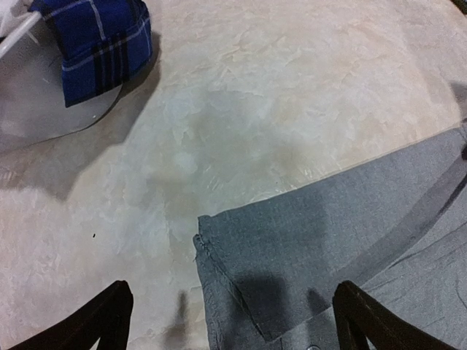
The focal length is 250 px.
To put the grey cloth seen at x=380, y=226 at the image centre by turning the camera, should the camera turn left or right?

right

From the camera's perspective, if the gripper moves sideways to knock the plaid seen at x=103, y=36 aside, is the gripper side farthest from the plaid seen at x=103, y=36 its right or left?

right

